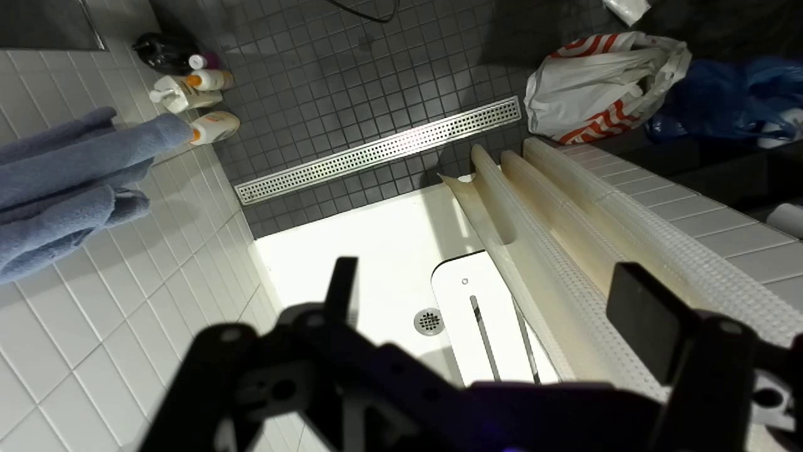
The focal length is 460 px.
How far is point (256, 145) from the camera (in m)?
1.604
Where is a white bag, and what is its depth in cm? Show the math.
Location: (600, 83)
Endpoints: (525, 104), (689, 63)
Size in pixels = sqrt((689 - 525)**2 + (104 - 63)**2) = 169 px
Physical size ~ 49.0 cm
Distance = focal length * physical size / size in pixels = 460 * 49.0 / 169 = 133.4 cm
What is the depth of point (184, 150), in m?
1.382
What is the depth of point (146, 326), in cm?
97.5
